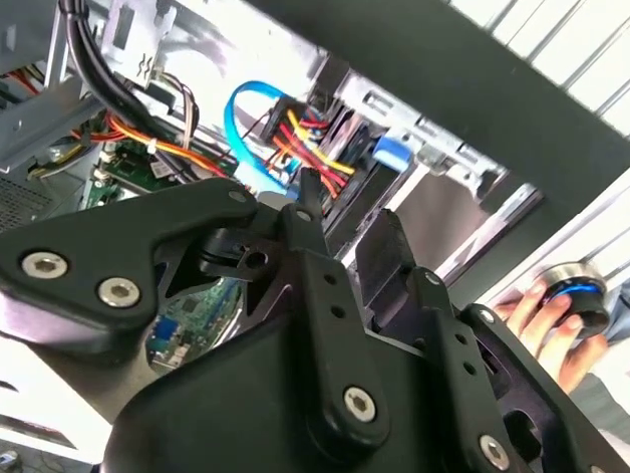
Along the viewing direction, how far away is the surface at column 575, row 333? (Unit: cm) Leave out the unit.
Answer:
38.7
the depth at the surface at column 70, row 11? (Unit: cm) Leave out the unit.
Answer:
17.3
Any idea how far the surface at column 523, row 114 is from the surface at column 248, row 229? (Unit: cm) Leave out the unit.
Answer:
11.7
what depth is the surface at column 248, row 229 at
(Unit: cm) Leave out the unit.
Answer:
11.1
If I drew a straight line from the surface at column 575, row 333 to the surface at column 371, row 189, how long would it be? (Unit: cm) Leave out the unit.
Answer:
32.0
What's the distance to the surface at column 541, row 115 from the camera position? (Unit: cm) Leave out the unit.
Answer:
15.3
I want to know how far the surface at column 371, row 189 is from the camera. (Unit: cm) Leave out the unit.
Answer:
19.8
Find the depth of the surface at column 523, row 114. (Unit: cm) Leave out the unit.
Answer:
15.3
